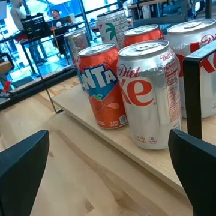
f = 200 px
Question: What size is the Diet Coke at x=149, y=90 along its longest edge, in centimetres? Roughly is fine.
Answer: 13 centimetres

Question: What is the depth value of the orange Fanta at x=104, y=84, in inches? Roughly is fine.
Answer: 11 inches

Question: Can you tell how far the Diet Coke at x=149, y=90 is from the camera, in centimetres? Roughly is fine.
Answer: 20 centimetres

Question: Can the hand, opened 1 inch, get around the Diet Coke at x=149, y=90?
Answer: no

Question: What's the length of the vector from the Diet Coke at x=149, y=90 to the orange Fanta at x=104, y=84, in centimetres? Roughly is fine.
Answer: 8 centimetres

